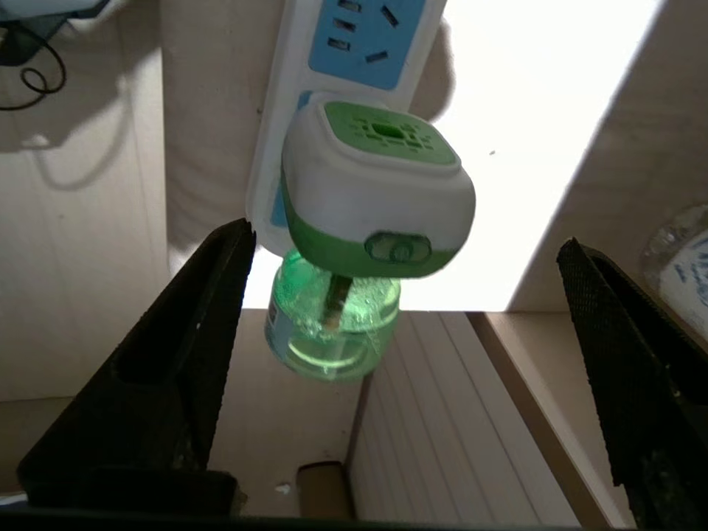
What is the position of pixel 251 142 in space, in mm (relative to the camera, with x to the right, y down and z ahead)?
(-45, -55, 211)

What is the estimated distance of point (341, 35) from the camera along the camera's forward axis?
0.177 metres

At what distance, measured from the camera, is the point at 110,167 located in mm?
1006

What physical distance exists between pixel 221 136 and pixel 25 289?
1.192 metres

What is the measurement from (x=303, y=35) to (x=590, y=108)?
0.149 meters

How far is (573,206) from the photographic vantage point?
27.2 cm

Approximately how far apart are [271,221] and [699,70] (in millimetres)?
226

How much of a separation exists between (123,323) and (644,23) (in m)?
1.303

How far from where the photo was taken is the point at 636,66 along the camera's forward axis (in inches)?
8.83

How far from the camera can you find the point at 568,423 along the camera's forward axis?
253 mm

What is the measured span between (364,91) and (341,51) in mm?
18

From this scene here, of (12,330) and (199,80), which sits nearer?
(199,80)

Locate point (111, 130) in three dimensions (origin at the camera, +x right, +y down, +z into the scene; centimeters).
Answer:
(-48.9, -27.2, 96.1)

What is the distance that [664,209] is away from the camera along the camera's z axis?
285 mm

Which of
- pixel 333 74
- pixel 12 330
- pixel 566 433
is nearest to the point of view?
pixel 333 74

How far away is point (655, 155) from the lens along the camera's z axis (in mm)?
259

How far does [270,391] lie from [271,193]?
123.2cm

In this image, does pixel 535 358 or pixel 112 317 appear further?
pixel 112 317

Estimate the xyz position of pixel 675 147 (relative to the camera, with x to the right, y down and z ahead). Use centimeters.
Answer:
(18.0, -6.6, 25.8)

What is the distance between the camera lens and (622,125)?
24.3 centimetres

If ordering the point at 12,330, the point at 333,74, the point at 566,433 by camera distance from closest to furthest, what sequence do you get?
the point at 333,74
the point at 566,433
the point at 12,330

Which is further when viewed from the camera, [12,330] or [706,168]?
[12,330]

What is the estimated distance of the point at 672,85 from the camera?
0.767 feet
